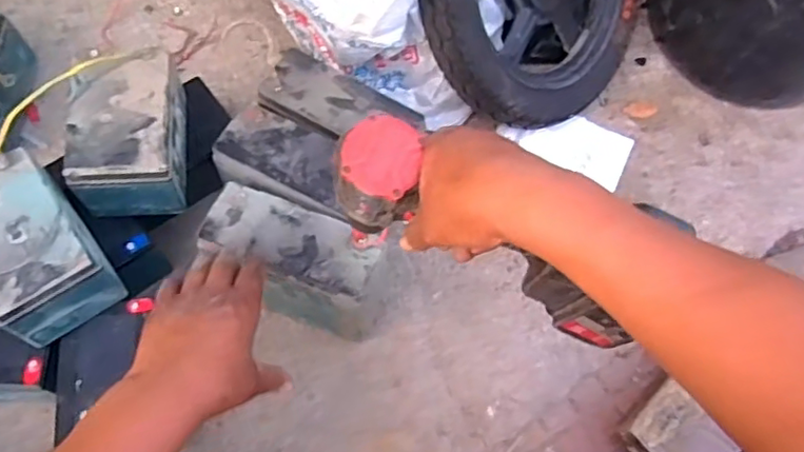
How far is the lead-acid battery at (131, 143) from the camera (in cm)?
67.8
